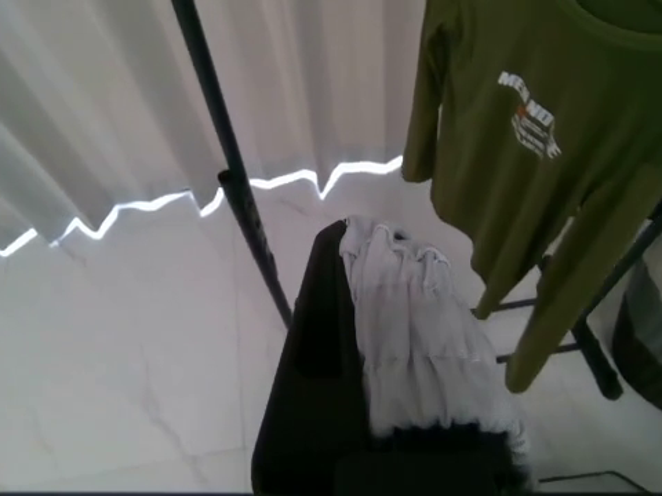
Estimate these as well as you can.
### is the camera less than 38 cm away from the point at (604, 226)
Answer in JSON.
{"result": false}

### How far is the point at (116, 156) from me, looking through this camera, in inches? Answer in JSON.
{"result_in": 52.6}

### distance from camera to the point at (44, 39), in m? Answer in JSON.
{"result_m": 1.004}

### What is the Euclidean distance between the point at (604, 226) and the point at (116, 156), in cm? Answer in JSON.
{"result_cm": 129.1}

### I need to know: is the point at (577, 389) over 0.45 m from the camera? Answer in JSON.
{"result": true}

